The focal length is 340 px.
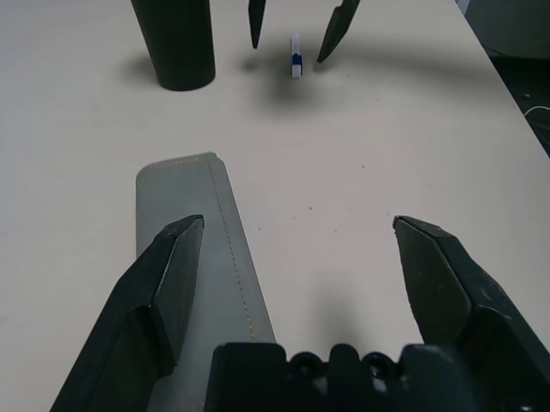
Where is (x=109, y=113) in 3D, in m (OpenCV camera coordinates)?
(-0.152, -0.085, 0.305)

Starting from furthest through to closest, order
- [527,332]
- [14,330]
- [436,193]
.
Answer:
[436,193] > [14,330] > [527,332]

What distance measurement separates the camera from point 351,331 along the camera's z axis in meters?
0.16

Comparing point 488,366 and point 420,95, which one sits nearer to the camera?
point 488,366

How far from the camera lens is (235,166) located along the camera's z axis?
9.81 inches

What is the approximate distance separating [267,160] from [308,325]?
13.1cm

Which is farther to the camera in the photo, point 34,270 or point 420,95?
point 420,95

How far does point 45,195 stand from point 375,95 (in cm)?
28.5

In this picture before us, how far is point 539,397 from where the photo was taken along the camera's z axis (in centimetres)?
6.1

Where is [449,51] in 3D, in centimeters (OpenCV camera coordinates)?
(19.7, -17.6, 37.9)

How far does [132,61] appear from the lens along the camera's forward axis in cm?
38.2

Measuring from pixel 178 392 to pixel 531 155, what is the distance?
0.917ft

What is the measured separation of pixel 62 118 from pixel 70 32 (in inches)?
9.14

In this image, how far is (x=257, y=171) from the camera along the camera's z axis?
0.25 meters

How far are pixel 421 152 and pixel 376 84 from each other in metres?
0.11

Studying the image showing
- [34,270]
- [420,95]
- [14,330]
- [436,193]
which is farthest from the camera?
[420,95]

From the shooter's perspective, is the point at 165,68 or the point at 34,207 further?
the point at 165,68

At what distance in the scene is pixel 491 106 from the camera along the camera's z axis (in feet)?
0.98

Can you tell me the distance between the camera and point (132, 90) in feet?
1.10

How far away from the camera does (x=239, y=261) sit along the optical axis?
0.548ft

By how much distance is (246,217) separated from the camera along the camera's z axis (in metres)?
0.21

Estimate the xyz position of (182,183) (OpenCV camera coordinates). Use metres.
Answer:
(-0.056, -0.014, 0.201)
